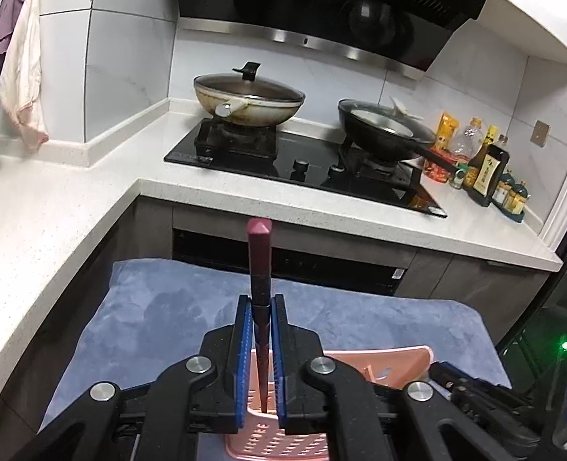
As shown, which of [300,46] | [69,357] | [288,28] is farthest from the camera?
[300,46]

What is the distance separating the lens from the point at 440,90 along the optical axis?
1.055 metres

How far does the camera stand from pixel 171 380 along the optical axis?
6.8 cm

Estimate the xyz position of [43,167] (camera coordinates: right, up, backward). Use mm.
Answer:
(-551, 144, -562)

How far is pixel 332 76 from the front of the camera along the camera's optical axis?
1.045 m

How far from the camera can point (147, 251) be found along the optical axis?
2.424 ft

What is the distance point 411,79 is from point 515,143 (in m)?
0.568

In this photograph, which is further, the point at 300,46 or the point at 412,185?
the point at 300,46

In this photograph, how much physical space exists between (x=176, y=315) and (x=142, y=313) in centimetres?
5.1

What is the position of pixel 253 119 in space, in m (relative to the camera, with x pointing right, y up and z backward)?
(-0.075, 0.285, -0.772)

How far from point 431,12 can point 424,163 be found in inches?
22.08

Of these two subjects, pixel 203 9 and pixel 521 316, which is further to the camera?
pixel 521 316

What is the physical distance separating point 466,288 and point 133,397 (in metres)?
0.969

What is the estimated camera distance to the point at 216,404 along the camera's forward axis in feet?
0.216

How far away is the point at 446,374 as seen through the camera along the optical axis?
0.234 metres

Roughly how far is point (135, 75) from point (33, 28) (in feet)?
1.190

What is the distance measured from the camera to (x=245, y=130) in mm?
883

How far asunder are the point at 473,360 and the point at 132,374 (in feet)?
1.791

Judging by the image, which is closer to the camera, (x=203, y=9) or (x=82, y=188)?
(x=82, y=188)

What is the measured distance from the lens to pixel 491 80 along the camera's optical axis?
3.316 ft

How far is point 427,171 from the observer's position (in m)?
1.086

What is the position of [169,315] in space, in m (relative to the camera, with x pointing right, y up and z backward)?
(-0.162, -0.123, -0.421)

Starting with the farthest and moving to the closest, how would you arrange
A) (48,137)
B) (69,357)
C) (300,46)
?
(300,46), (48,137), (69,357)
